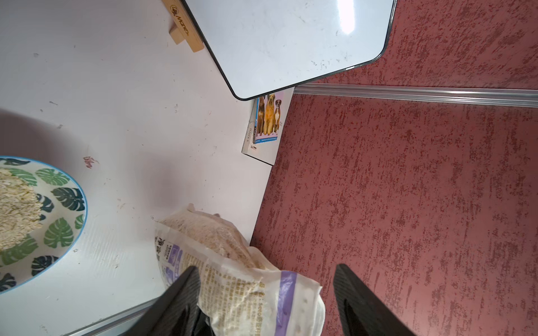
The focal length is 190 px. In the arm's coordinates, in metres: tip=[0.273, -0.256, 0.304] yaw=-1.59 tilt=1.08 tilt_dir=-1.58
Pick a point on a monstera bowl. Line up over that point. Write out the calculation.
Monstera bowl: pixel (45, 245)
Spot straight below the gripper: (45, 158)
Error right in the picture ~ -0.039 m
Error up in the picture ~ -0.077 m
Picture right, in the arm's axes = (cos(yaw), sin(yaw)) = (cos(-1.59), sin(-1.59)) = (-0.019, -1.000)
Picture up, in the arm's axes = (-sin(yaw), cos(yaw)) = (1.000, -0.019)
Move = error right * picture right + error up * picture up = -0.039 * (-0.019, -1.000) + (-0.077) * (1.000, -0.019) = (-0.076, 0.040) m
New position = tip + move = (0.273, -0.256) + (-0.076, 0.040) = (0.197, -0.216) m
Distance to move = sqrt((-0.076)**2 + 0.040**2) = 0.086 m
Lined up before moving (within 0.02 m)? 0.086 >= 0.02, so no
